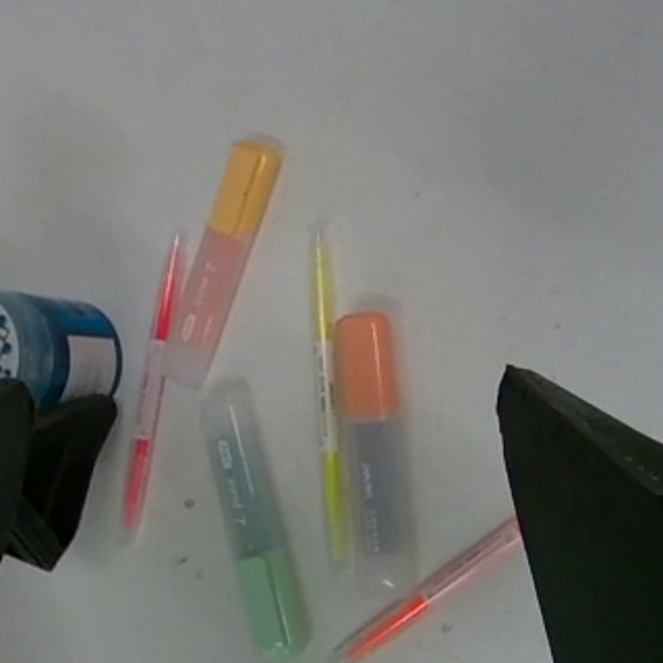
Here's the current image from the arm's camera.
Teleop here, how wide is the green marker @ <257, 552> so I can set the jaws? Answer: 0.023m
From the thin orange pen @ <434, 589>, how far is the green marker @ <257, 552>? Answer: 0.077m
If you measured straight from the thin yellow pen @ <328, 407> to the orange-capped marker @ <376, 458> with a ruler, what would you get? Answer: 0.033m
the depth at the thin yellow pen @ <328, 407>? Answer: 0.358m
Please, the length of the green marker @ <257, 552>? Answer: 0.122m
